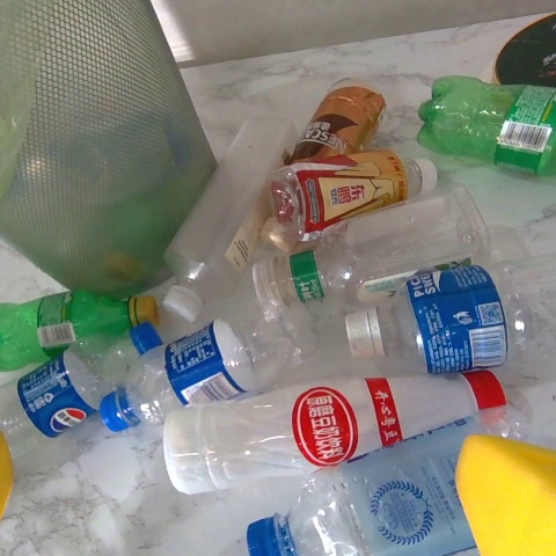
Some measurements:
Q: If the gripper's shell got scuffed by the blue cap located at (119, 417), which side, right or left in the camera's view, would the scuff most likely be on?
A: Left
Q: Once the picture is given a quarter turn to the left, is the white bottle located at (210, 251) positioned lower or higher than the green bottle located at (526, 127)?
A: Lower
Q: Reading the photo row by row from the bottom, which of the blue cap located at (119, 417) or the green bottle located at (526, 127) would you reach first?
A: The blue cap
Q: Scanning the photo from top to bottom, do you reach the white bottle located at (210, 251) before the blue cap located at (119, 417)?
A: Yes
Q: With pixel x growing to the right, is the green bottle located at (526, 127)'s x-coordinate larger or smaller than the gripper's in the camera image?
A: Larger
